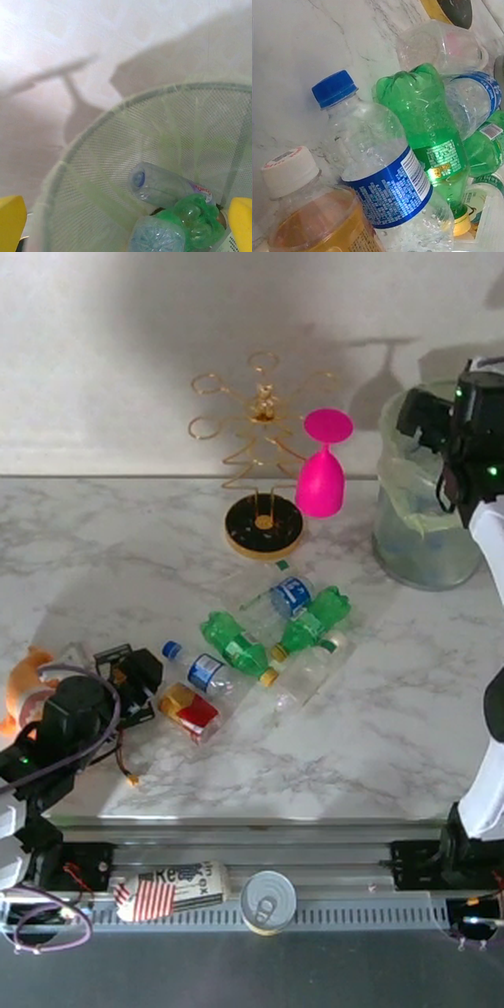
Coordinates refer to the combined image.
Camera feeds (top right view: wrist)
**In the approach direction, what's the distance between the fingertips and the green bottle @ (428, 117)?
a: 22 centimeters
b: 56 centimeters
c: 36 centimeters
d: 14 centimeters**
d

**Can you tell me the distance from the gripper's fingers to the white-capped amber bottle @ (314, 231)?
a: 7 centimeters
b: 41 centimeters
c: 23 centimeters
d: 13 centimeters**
a

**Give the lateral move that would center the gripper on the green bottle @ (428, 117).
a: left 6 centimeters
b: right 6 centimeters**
b

